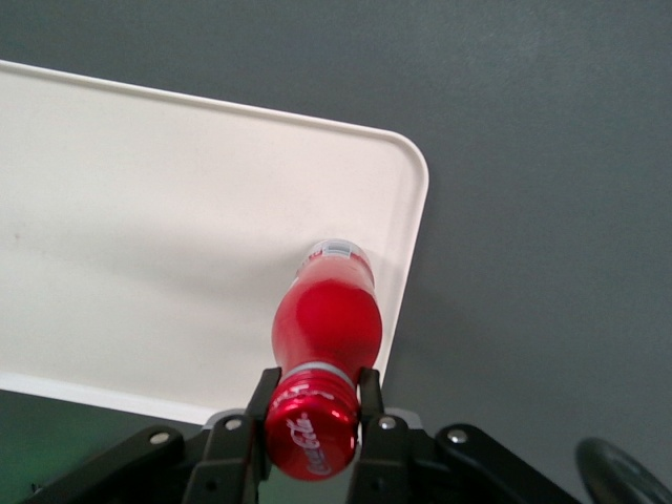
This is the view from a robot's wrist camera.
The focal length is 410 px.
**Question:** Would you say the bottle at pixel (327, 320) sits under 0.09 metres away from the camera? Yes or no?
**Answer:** no

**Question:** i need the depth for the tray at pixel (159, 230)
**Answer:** It's 0.302 metres away.

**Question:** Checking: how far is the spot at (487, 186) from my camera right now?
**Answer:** Close to 0.293 metres.

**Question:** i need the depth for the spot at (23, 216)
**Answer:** Its depth is about 0.302 metres.

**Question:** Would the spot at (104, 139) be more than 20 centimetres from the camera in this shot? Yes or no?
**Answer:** yes

